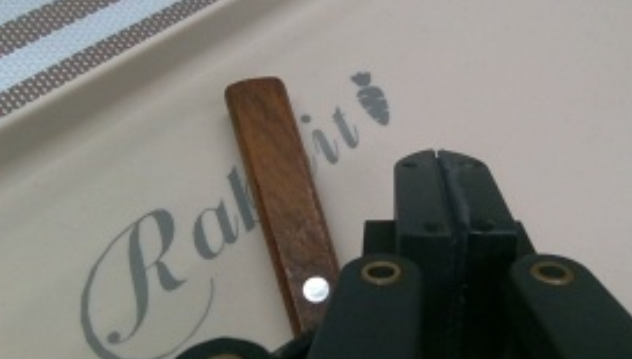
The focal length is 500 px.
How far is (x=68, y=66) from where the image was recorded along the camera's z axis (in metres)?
0.16

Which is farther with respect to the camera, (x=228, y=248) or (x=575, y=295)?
(x=228, y=248)

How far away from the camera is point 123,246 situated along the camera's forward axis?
0.421ft

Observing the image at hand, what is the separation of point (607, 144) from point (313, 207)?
97 millimetres

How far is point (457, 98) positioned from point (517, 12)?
4.8 cm

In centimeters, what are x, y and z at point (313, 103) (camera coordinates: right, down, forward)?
(0.0, -2.3, 15.1)

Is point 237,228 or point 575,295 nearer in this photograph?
point 575,295

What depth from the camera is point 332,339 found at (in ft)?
0.20

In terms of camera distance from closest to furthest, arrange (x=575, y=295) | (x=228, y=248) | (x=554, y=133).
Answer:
(x=575, y=295) < (x=228, y=248) < (x=554, y=133)

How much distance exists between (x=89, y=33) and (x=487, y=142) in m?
0.12

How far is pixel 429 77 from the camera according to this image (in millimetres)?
157

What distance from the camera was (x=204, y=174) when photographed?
0.14 metres

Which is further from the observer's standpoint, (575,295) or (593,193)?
(593,193)

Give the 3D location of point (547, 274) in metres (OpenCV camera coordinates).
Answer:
(0.034, 0.014, 0.070)

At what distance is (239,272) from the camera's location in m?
0.13

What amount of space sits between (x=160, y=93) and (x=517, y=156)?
0.10 metres

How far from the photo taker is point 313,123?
0.15 metres

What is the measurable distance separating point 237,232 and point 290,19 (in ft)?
0.24

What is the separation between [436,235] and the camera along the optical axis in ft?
0.25

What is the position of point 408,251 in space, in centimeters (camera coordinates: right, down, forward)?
(1.5, 1.1, 7.8)

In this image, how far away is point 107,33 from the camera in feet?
0.54

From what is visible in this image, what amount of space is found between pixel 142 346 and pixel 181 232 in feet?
0.09

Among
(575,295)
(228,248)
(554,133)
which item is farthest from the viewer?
(554,133)
